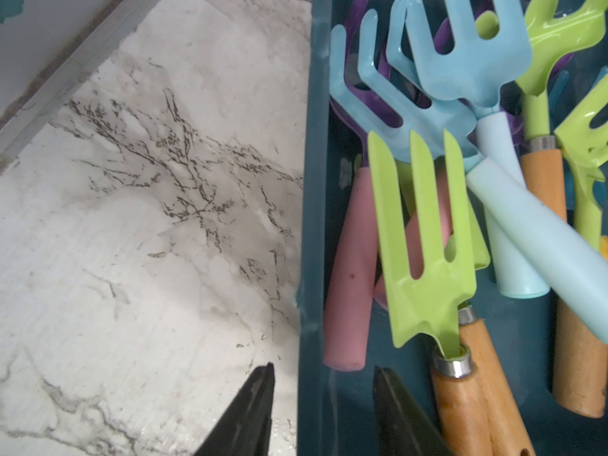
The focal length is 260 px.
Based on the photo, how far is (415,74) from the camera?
0.541 feet

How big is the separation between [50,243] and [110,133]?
0.064 m

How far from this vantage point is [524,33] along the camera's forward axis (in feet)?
0.465

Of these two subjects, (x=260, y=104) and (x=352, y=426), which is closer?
(x=352, y=426)

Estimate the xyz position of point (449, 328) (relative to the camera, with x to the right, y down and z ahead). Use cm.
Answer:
(7.4, 4.8, 12.4)

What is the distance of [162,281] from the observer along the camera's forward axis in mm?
146

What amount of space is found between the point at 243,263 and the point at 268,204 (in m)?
0.036

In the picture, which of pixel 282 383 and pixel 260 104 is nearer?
pixel 282 383

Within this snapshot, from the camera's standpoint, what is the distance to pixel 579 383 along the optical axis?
0.450 ft

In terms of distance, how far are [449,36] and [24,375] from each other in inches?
11.66

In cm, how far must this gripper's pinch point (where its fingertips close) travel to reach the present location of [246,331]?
6.5

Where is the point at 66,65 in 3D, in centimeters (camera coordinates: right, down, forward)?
(-14.0, -9.0, 16.4)

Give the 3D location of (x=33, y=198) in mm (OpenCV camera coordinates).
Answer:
(-144, -14, 148)

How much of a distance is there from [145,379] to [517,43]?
0.893ft

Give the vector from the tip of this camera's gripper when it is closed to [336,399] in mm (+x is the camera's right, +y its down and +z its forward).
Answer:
(12, 39, 48)

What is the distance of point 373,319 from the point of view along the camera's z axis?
5.90 inches

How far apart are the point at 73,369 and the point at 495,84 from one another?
0.274 metres

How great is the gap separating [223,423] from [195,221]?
0.108 m

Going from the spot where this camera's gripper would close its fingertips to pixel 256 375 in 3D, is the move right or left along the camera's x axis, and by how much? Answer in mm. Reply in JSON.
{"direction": "left", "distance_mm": 22}

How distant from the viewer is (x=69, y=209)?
0.487 feet

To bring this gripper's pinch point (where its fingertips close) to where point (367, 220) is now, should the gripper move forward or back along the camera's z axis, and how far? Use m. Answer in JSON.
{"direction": "forward", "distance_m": 0.037}

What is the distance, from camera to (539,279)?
13.0 centimetres

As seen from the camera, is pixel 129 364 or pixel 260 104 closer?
pixel 129 364

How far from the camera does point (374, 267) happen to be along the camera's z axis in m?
0.130

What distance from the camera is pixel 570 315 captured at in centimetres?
14.7
